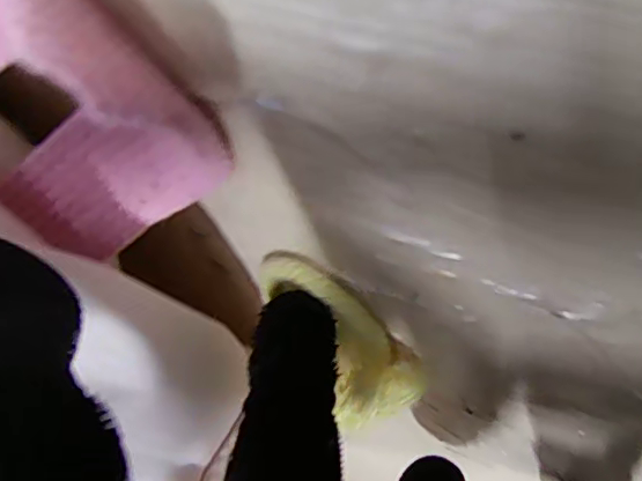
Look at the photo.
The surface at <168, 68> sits 4.2 inches from the camera.
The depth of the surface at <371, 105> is 3.3 inches.
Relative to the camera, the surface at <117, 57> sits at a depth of 4.2 inches.
